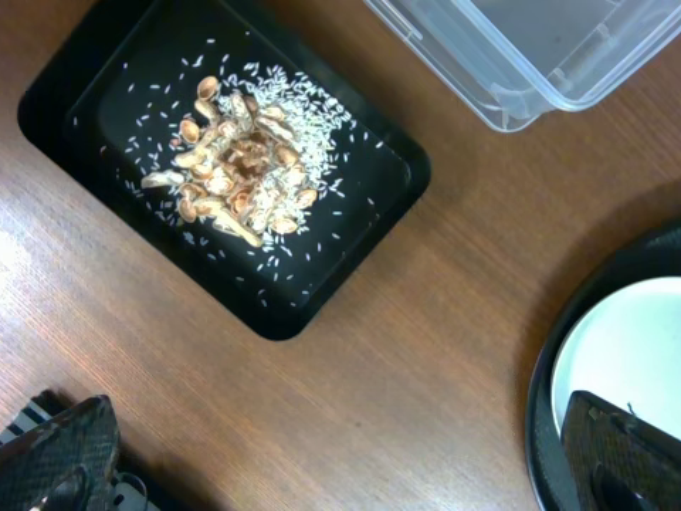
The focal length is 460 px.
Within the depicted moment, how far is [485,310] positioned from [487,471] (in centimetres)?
14.5

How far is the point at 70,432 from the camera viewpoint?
0.080m

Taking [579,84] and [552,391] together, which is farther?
[552,391]

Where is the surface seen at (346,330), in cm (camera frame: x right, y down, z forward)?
(0.6, 6.3, 39.2)

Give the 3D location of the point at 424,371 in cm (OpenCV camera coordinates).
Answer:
(7.3, 9.9, 39.4)

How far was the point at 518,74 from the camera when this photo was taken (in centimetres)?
34.4

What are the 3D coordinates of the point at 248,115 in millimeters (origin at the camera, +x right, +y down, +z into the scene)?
(-73, -112, 370)

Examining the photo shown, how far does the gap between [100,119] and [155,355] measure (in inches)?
7.93

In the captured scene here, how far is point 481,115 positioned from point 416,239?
4.40 inches

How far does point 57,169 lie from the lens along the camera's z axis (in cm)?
38.3

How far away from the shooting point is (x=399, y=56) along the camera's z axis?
36.9 cm

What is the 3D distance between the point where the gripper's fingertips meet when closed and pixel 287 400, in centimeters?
32.1

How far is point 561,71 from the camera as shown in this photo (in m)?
0.365

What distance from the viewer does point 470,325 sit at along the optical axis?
1.277ft

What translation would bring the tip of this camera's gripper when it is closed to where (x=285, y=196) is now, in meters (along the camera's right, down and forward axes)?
(-0.044, -0.082, 0.280)

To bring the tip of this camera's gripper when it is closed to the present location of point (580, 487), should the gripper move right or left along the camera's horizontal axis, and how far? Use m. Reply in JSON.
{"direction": "right", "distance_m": 0.047}

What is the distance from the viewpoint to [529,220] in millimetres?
380

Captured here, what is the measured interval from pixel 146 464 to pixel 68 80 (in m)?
0.329

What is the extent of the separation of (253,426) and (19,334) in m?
0.218

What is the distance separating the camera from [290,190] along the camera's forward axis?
1.228ft

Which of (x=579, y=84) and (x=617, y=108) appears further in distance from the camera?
(x=617, y=108)

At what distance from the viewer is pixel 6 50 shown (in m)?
0.375

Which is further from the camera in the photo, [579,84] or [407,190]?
[407,190]

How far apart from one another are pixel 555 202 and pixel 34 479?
0.389 m

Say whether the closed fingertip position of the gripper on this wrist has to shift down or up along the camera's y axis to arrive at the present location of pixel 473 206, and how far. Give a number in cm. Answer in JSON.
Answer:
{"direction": "up", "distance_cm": 7.4}
